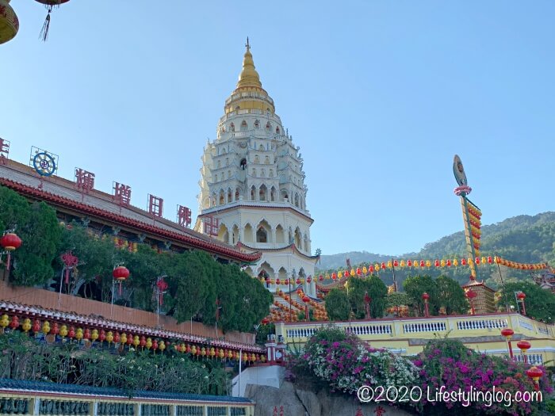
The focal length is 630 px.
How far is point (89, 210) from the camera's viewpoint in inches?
896

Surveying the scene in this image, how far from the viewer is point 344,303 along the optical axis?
3097 centimetres

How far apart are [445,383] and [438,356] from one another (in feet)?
3.38

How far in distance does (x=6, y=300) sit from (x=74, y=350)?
2565 millimetres

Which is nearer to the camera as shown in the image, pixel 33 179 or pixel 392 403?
pixel 392 403

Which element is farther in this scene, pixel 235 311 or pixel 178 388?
pixel 235 311

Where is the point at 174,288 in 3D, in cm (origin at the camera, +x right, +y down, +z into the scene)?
(-392, 307, 2375)

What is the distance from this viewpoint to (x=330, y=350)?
21734mm

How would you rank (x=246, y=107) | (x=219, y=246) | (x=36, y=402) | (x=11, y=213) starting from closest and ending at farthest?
(x=36, y=402), (x=11, y=213), (x=219, y=246), (x=246, y=107)

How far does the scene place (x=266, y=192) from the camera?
48.4 meters

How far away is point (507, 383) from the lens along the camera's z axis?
1947cm

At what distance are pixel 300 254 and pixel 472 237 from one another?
13416 millimetres

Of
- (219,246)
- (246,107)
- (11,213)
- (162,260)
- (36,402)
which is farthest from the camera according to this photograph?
(246,107)

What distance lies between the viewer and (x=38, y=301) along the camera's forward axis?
18953 millimetres

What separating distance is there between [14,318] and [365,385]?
11.1m

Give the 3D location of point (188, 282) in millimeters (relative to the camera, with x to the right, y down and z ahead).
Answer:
(-3331, 2783, 23391)

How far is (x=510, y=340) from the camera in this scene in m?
23.5

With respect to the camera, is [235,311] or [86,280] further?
[235,311]

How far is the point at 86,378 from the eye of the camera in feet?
57.6

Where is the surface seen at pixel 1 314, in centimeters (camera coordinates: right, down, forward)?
(-742, 288, 1683)

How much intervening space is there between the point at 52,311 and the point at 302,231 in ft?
106

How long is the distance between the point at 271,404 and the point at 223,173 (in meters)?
29.4

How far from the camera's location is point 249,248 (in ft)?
138
